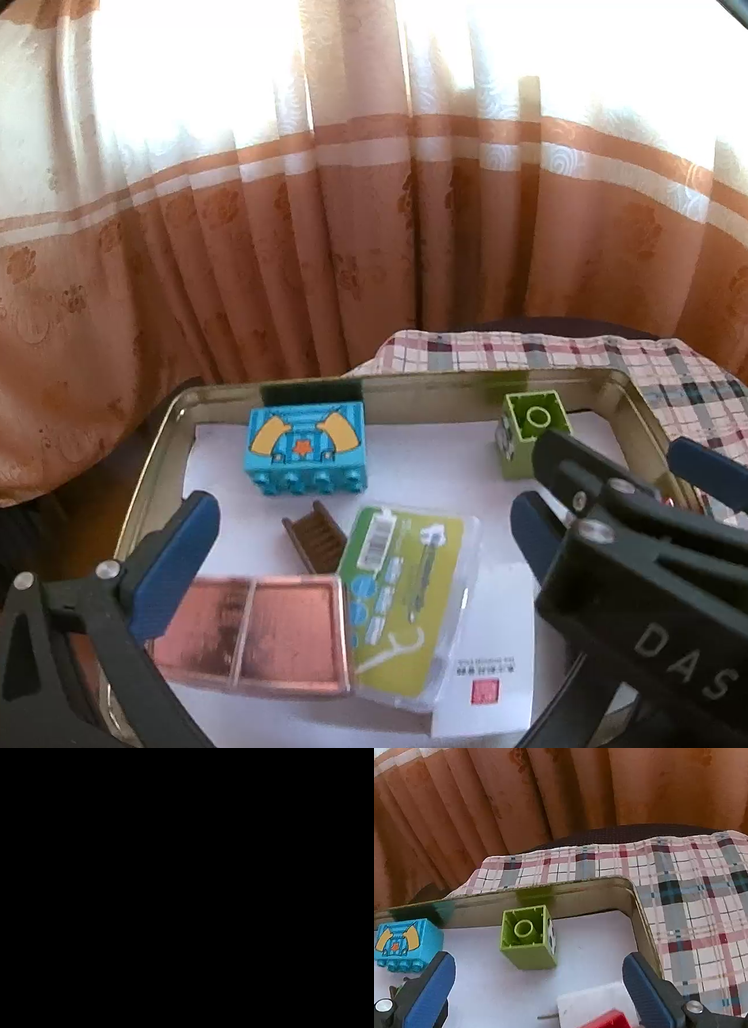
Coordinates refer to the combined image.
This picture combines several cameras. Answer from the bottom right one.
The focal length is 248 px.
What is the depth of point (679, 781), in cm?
31.8
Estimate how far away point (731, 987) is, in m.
0.133
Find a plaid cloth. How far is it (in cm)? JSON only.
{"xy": [737, 917], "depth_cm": 16.4}
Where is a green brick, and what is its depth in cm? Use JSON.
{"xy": [529, 943], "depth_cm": 16.4}
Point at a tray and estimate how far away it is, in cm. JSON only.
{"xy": [644, 929], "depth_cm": 14.8}
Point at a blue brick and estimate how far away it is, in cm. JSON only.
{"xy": [408, 945], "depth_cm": 18.8}
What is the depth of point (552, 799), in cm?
46.1
